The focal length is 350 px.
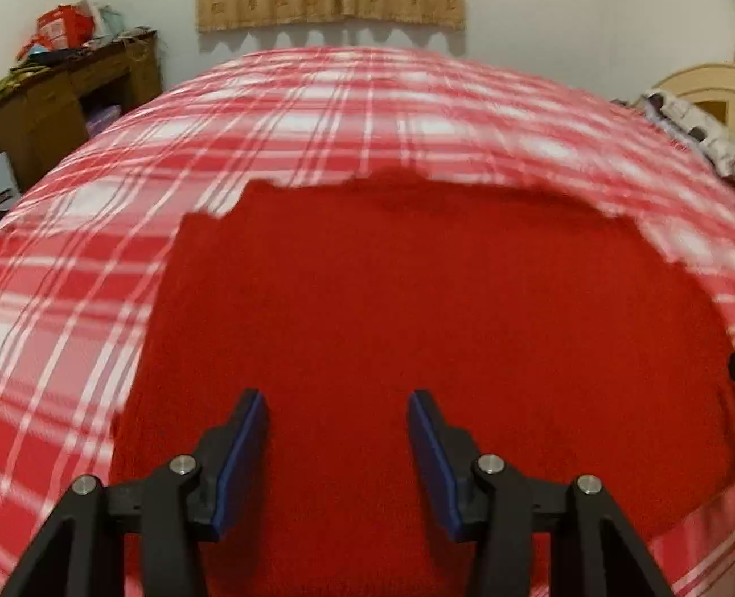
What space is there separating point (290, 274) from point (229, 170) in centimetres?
17.3

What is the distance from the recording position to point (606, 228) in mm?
248

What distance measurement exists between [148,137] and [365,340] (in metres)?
0.392

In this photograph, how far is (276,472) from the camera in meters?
0.106

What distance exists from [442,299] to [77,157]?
1.586 ft

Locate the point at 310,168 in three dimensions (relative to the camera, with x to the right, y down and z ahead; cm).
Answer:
(-4.8, -11.4, 28.7)

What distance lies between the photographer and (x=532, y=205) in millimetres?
243

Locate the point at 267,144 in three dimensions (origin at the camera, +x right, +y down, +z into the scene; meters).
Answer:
(-0.099, -0.158, 0.320)

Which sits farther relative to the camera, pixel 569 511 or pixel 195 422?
pixel 195 422

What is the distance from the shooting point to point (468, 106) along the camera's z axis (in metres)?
0.467

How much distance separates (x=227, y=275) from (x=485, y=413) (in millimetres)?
136

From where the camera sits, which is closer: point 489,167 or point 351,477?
point 351,477

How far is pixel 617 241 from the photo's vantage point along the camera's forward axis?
23.9 centimetres

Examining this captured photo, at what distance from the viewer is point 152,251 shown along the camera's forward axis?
207 mm

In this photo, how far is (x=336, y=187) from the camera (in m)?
0.242

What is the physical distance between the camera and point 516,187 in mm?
250

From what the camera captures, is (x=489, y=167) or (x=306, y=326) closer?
(x=306, y=326)

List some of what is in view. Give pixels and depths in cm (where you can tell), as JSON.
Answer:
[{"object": "checked bedcover", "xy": [31, 376]}, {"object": "red garment", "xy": [402, 329], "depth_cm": 15.5}]
